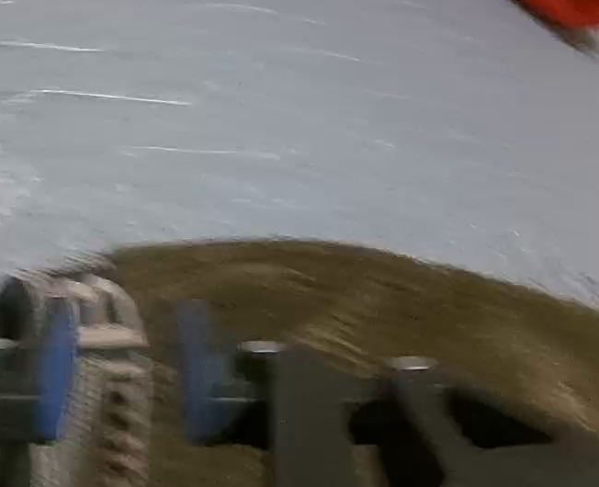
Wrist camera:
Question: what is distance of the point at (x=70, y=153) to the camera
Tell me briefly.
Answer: Around 29.7 cm.

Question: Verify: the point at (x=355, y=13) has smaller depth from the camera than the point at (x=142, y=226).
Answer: no

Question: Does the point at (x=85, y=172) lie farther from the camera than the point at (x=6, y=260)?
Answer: yes

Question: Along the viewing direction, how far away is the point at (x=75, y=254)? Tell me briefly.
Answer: About 27.4 cm.

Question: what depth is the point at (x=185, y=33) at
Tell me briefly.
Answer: 38.6 cm.

